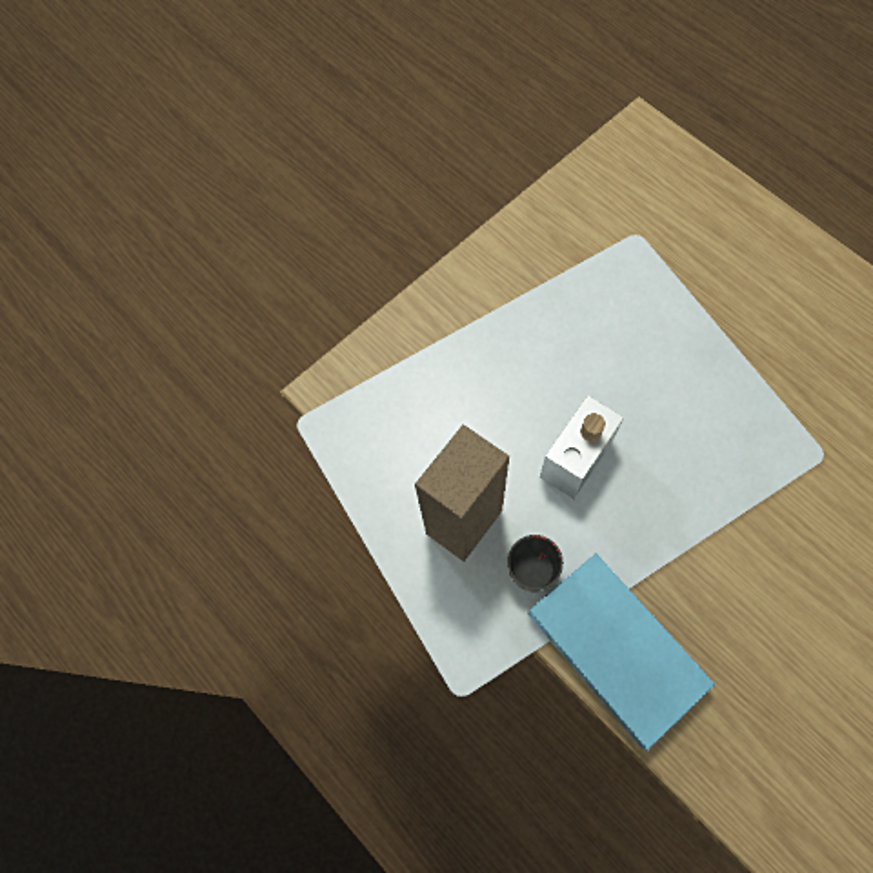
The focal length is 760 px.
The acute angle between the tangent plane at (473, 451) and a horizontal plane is 0 deg.
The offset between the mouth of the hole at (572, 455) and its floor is 0.6 cm.
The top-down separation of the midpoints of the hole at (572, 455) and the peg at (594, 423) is 2.7 cm.
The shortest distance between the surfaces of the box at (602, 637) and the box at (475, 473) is 7.1 cm.
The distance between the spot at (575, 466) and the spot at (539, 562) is 9.4 cm.
